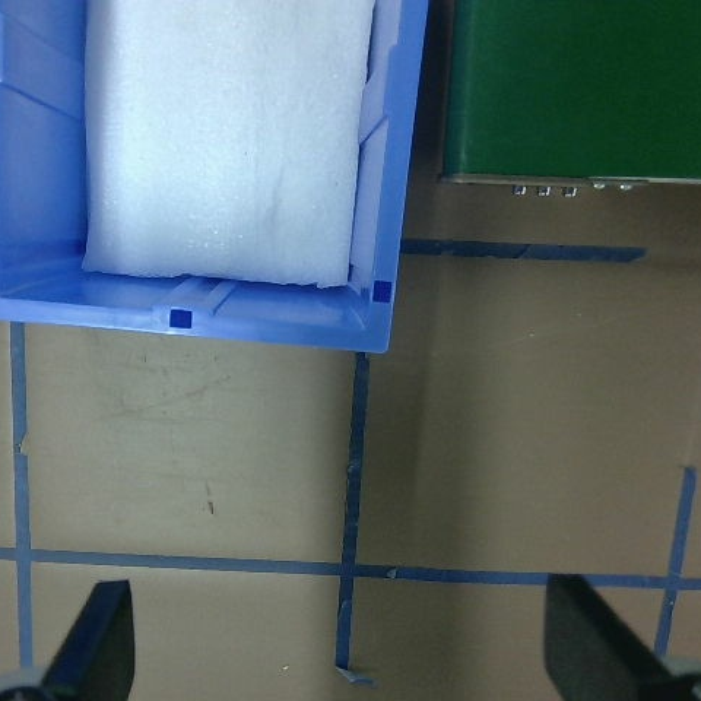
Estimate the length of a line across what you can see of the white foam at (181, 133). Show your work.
Real size ≈ 16.2 cm
Endpoints: (86, 128), (356, 143)
Size in the image = √((356 − 86)² + (143 − 128)²) = 270 px
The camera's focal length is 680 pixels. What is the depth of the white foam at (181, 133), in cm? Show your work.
Depth = focal length × real size / size in the image = 680 × 16.2 / 270 = 40.8 cm
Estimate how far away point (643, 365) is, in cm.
46.5
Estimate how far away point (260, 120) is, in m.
0.405
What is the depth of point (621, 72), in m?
0.361
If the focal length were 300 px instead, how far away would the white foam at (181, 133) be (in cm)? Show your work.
Depth = focal length × real size / size in the image = 300 × 16.2 / 270 = 18.0 cm
